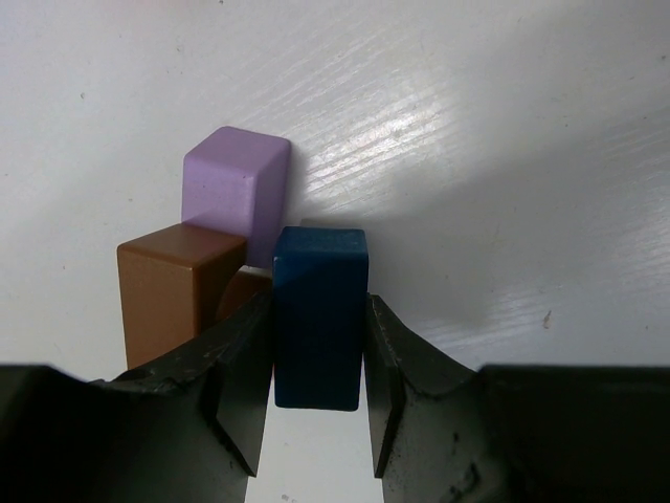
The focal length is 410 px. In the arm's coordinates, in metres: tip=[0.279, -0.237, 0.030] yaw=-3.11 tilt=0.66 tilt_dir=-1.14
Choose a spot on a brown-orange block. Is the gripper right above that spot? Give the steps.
Brown-orange block: at (168, 288)
Where the gripper would land: (318, 301)
Offset right in the image ~ -0.036 m
Offset up in the image ~ 0.013 m
Image right, in the arm's axes = (cos(yaw), sin(yaw)) = (cos(-3.11), sin(-3.11)) = (-1.000, -0.032)
Image up, in the arm's axes = (-sin(yaw), cos(yaw)) = (0.032, -1.000)
Move = offset right * image right + offset up * image up = -0.036 * (-1.000, -0.032) + 0.013 * (0.032, -1.000) = (0.036, -0.012) m
Target = tip + move = (0.279, -0.237) + (0.036, -0.012) = (0.315, -0.249) m
Distance to move = sqrt(0.036**2 + (-0.012)**2) = 0.038 m
Lined up (within 0.02 m)? 0.038 >= 0.02, so no
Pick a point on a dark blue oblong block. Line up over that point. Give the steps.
Dark blue oblong block: at (319, 314)
Where the gripper would land: (318, 301)
Offset right in the image ~ 0.005 m
Offset up in the image ~ 0.002 m
Image right, in the arm's axes = (cos(yaw), sin(yaw)) = (cos(-3.11), sin(-3.11)) = (-1.000, -0.032)
Image up, in the arm's axes = (-sin(yaw), cos(yaw)) = (0.032, -1.000)
Move = offset right * image right + offset up * image up = 0.005 * (-1.000, -0.032) + 0.002 * (0.032, -1.000) = (-0.005, -0.002) m
Target = tip + move = (0.279, -0.237) + (-0.005, -0.002) = (0.274, -0.239) m
Distance to move = sqrt((-0.005)**2 + (-0.002)**2) = 0.005 m
Lined up to begin with (within 0.02 m)? 0.005 < 0.02, so yes
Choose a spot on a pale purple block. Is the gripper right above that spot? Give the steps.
Pale purple block: at (237, 194)
Where the gripper would land: (318, 301)
Offset right in the image ~ -0.027 m
Offset up in the image ~ 0.039 m
Image right, in the arm's axes = (cos(yaw), sin(yaw)) = (cos(-3.11), sin(-3.11)) = (-1.000, -0.032)
Image up, in the arm's axes = (-sin(yaw), cos(yaw)) = (0.032, -1.000)
Move = offset right * image right + offset up * image up = -0.027 * (-1.000, -0.032) + 0.039 * (0.032, -1.000) = (0.028, -0.038) m
Target = tip + move = (0.279, -0.237) + (0.028, -0.038) = (0.307, -0.275) m
Distance to move = sqrt(0.028**2 + (-0.038)**2) = 0.047 m
Lined up (within 0.02 m)? 0.047 >= 0.02, so no
